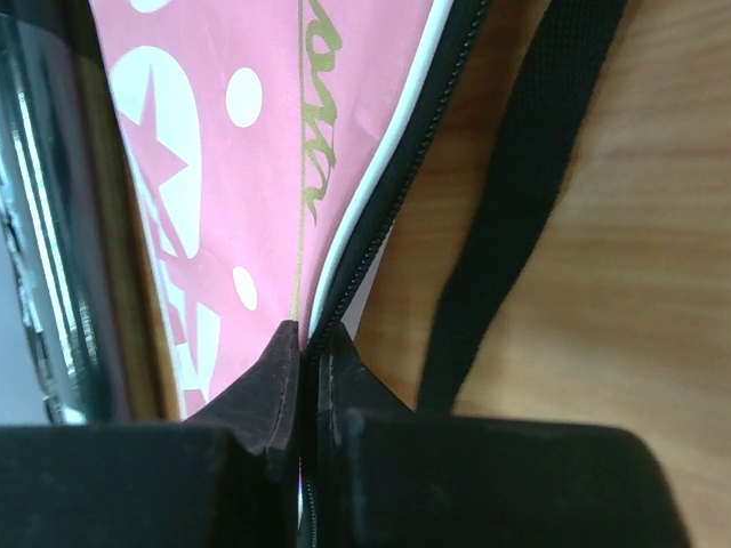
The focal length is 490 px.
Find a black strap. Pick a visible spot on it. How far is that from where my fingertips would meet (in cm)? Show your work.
Where the fingertips would meet: at (290, 330), depth ~ 14.9 cm
Black strap: at (565, 56), depth ~ 11.7 cm
Ahead = object depth - fingertip depth = 11.7 - 14.9 = -3.2 cm
Right of the fingertips ~ 6.7 cm
Down from the fingertips ~ -7.0 cm
Distance = sqrt(ahead**2 + right**2 + down**2) = sqrt((-3.2)**2 + 6.7**2 + (-7.0)**2) = 10.2 cm
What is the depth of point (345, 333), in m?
0.12
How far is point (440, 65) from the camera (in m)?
0.12
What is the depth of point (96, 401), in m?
0.33
